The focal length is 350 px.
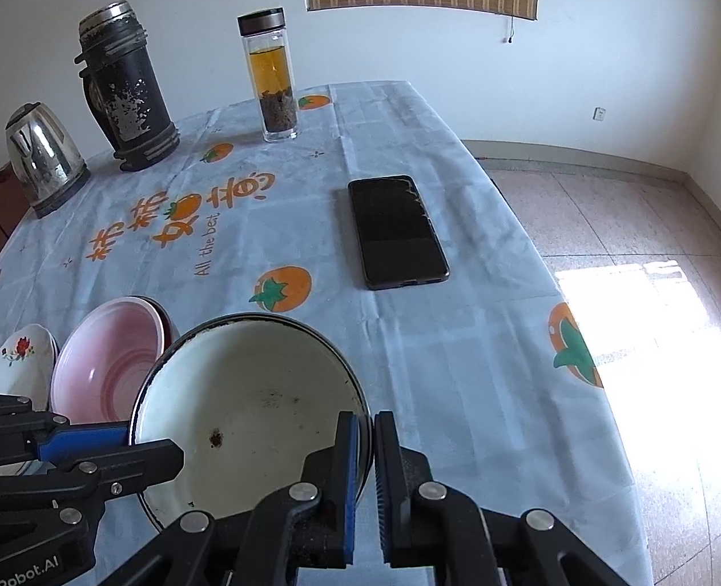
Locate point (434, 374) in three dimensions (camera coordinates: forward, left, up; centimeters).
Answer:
(25.1, -5.5, -6.0)

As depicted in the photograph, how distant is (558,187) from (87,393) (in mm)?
2252

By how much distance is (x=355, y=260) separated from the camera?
1.081ft

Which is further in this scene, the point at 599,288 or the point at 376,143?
the point at 599,288

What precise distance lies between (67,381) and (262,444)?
190 mm

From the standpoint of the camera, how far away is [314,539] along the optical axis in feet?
0.207

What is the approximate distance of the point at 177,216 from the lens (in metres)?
0.406

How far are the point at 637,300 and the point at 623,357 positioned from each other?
1.223 ft

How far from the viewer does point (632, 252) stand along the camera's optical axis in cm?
146.1

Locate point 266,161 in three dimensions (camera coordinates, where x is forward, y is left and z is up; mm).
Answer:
(467, 133, 190)

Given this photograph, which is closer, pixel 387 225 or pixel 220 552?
pixel 220 552

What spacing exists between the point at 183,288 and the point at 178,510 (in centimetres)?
24.9

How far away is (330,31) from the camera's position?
4.511ft

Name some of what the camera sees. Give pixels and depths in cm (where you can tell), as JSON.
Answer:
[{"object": "black phone", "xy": [395, 232], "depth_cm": 34.0}, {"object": "glass tea bottle", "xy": [273, 75]}, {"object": "steel kettle", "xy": [45, 159]}, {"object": "table", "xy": [471, 384], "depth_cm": 24.4}, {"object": "worn black flask", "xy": [127, 86], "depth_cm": 41.2}]

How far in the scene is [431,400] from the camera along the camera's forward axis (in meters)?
0.238

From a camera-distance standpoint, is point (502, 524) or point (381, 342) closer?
point (502, 524)

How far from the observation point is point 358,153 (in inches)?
18.13

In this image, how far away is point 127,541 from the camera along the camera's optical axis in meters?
0.169
